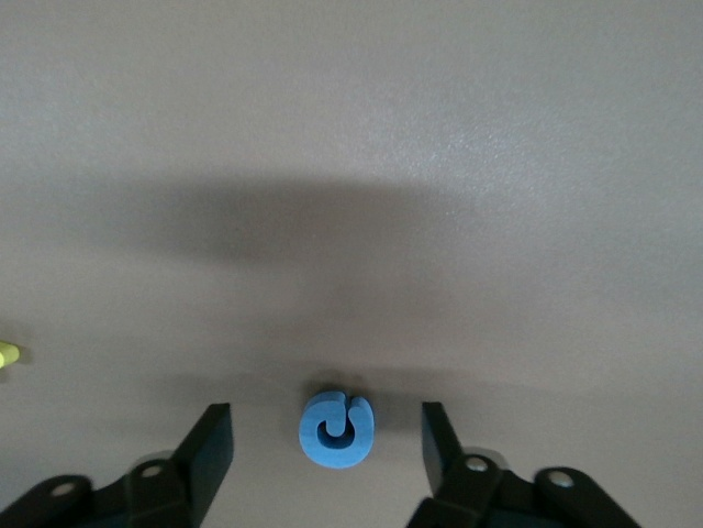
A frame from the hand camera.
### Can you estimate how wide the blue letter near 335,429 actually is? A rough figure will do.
3 centimeters

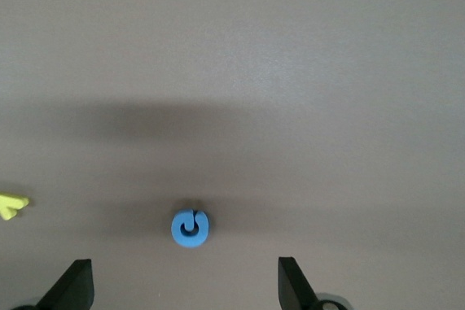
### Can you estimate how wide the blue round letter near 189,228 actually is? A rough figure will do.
3 centimeters

